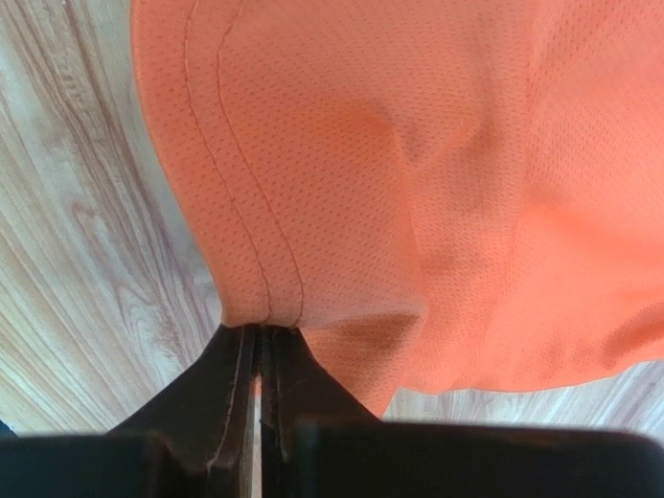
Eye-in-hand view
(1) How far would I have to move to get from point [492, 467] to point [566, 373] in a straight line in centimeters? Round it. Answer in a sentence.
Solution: The Euclidean distance from point [492, 467] to point [566, 373] measures 21 centimeters.
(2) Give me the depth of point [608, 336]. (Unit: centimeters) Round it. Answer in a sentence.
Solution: Point [608, 336] is at a depth of 23 centimeters.
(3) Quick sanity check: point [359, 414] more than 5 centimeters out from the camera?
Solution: yes
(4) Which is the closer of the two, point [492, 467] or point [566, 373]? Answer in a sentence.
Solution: Of point [492, 467] and point [566, 373], the one in front from the camera's view is point [492, 467].
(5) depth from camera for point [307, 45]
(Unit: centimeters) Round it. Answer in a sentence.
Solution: Looking through the camera, point [307, 45] is about 11 centimeters away.
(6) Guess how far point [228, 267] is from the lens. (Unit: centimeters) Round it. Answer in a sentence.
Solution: Point [228, 267] is at a depth of 13 centimeters.
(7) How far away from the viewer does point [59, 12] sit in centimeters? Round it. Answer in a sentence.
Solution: Point [59, 12] lies at roughly 10 centimeters from the camera.
